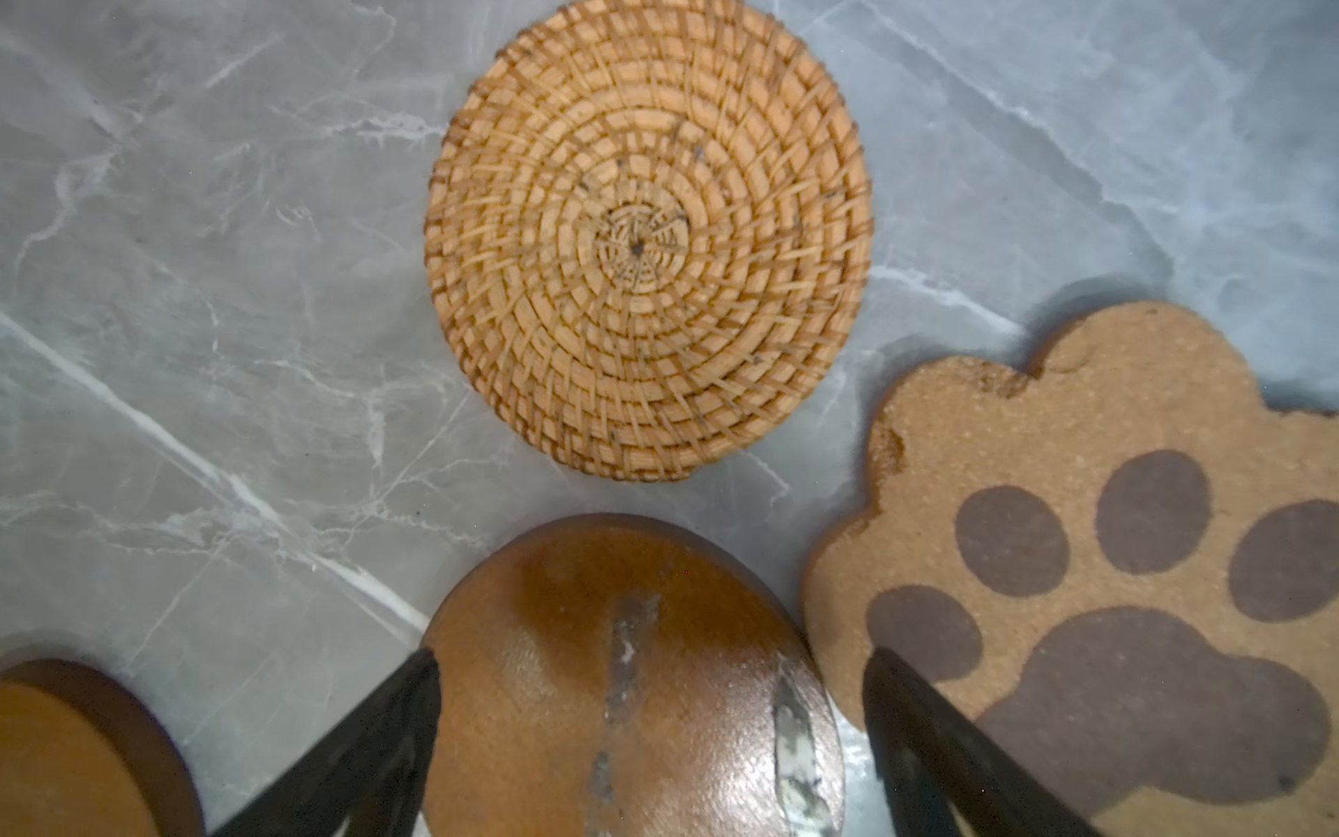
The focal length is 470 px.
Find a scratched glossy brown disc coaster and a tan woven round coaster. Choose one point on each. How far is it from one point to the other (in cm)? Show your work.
Scratched glossy brown disc coaster: at (634, 699), depth ~ 11.2 cm
Tan woven round coaster: at (648, 228), depth ~ 11.0 cm
Offset across the image ~ 10.4 cm
Depth offset = 11.2 - 11.0 = 0.2 cm
Straight-line distance = sqrt(offset across the image**2 + depth offset**2) = sqrt(10.4**2 + 0.2**2) = 10.4 cm
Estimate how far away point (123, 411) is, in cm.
14.6
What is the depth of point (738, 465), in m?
0.115
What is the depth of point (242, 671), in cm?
14.3
